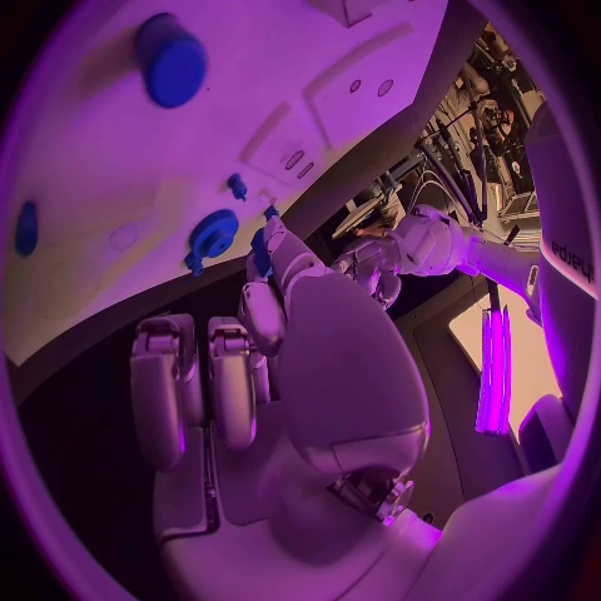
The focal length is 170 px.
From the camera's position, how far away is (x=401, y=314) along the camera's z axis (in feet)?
7.953

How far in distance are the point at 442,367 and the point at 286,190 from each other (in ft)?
6.961

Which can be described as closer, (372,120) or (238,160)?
(238,160)

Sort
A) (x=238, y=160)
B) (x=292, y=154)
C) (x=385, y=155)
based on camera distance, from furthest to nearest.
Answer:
1. (x=385, y=155)
2. (x=292, y=154)
3. (x=238, y=160)

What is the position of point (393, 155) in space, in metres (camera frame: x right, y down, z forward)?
(0.288, -0.341, 0.381)

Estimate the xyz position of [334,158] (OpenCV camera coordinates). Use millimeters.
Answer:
(58, -168, 214)

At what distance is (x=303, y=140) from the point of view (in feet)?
0.449

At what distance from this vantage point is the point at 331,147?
0.581 ft

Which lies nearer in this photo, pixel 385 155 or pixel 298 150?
pixel 298 150

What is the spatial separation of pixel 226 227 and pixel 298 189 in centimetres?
13.5

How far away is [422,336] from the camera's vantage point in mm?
1885

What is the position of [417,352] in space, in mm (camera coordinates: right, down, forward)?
(1523, 527, 1760)

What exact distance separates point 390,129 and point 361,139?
98 mm

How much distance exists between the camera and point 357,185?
1.536 feet

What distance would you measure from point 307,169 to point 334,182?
17.0 centimetres

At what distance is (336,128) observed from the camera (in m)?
0.144

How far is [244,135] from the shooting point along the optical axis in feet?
0.328

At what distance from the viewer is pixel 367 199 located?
1.466 metres

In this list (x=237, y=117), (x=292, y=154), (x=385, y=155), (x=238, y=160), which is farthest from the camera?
(x=385, y=155)

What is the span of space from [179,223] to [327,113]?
157mm

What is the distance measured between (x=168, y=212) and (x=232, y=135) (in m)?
0.070

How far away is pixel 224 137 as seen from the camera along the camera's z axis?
0.089 metres
